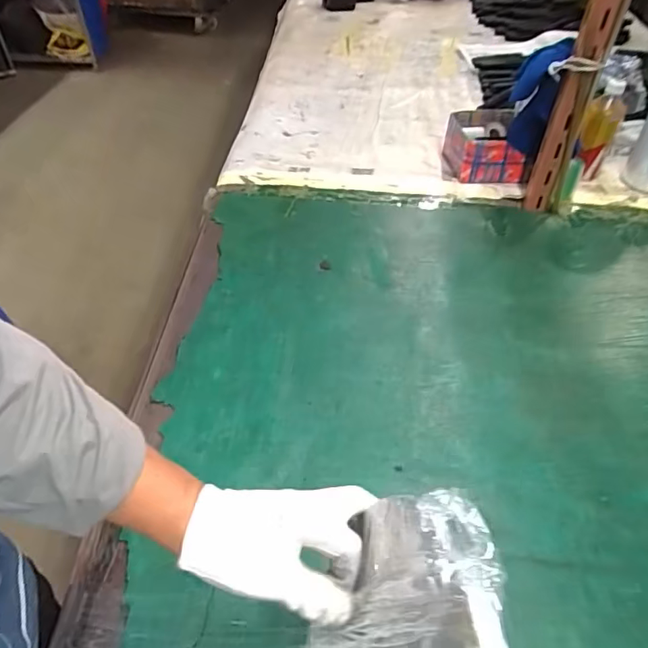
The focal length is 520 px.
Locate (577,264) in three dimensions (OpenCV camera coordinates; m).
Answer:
(0.389, -0.091, 0.799)

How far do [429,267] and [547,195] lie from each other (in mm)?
241

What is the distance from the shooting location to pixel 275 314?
2.447 feet

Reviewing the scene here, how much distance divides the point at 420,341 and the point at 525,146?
403mm

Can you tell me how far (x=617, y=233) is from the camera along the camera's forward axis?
0.841 metres

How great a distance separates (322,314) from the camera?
747 millimetres

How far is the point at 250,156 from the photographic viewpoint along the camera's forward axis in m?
1.034

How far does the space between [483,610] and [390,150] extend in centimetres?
94.7

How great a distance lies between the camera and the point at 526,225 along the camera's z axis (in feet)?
2.820

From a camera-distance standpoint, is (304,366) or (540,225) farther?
(540,225)

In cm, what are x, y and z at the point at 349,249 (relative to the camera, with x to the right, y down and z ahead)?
(4.2, -12.1, 84.1)

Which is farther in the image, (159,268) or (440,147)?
(159,268)

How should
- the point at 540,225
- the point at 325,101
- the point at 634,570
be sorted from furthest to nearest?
the point at 325,101, the point at 540,225, the point at 634,570

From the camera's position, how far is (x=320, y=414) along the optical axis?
64.7cm

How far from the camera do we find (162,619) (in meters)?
0.491

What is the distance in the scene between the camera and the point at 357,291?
30.68 inches

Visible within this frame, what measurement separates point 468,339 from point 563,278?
0.197m

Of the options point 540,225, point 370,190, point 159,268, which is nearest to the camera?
point 540,225

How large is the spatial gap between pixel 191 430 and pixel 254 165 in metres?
0.577

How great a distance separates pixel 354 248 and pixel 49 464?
1.995ft

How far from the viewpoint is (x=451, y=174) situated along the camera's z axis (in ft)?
3.098

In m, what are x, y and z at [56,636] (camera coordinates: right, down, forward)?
(-0.242, 0.282, 0.470)
